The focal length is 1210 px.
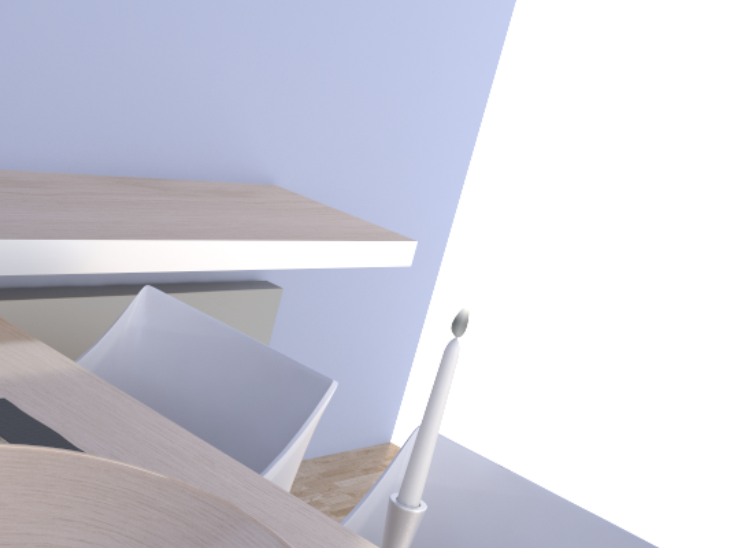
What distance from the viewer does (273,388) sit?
1.94 m

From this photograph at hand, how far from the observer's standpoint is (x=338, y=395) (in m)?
3.67

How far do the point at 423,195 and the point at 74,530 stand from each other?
253cm

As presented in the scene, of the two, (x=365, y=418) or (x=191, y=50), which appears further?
(x=365, y=418)

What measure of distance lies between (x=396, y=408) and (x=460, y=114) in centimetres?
98

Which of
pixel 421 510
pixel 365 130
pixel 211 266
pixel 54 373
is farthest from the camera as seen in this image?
pixel 365 130

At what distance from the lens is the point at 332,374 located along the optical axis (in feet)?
11.8

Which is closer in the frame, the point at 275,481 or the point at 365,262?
the point at 275,481

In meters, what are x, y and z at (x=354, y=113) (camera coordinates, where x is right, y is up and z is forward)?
(-0.03, 0.43, 3.26)

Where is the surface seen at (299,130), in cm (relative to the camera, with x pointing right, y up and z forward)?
(-17, 37, 311)

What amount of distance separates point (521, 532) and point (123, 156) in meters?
1.38

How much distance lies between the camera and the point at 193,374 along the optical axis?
6.65 feet

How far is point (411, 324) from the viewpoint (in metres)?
3.85

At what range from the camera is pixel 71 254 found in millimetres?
2032

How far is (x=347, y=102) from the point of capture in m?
3.23

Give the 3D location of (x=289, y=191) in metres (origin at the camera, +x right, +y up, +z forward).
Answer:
(-0.19, 0.21, 3.08)

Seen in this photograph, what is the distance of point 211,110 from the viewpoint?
2.84 m

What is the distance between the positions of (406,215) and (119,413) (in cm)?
205

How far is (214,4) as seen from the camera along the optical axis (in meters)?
2.73

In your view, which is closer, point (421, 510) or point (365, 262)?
point (421, 510)

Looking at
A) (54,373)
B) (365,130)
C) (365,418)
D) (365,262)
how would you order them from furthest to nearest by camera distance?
1. (365,418)
2. (365,130)
3. (365,262)
4. (54,373)

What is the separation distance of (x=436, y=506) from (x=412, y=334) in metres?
2.17

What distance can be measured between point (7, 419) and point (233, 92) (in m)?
1.49
